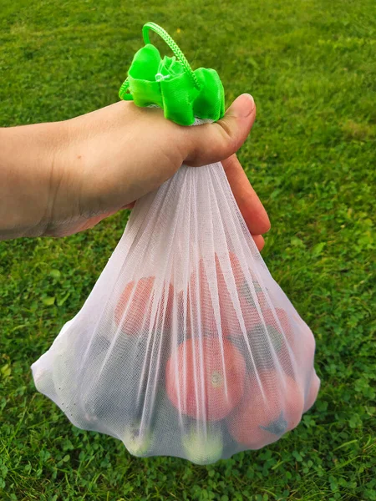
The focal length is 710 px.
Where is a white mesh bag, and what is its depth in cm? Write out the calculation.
Position in the image: (185, 334)
Edge pixels: (170, 454), (205, 166)
Size in the image = sqrt((205 - 170)**2 + (454 - 166)**2) = 290 px
Physical size ~ 22.4 cm
Depth = focal length * physical size / size in the image = 710 * 22.4 / 290 = 54.8 cm
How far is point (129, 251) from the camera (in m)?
0.53
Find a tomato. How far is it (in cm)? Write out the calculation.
Position in the image: (205, 377)
Edge pixels: (198, 418), (212, 337)
Size in the image = sqrt((212 - 198)**2 + (418 - 337)**2) = 82 px
Physical size ~ 6.3 cm
Depth = focal length * physical size / size in the image = 710 * 6.3 / 82 = 54.5 cm
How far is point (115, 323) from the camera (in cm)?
56.1
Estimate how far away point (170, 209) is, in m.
0.50
